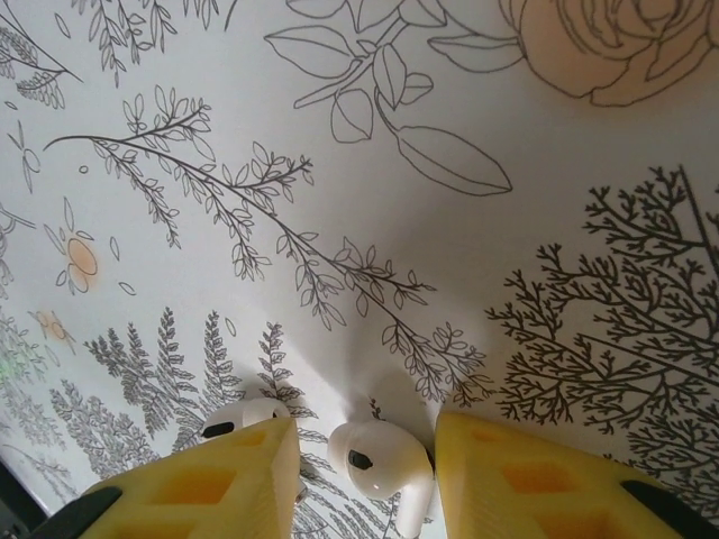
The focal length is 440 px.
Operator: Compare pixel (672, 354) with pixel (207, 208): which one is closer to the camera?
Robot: Pixel (672, 354) is nearer.
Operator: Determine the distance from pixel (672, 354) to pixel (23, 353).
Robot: Around 22.0 cm, point to point.
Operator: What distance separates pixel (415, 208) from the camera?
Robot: Around 7.7 cm.
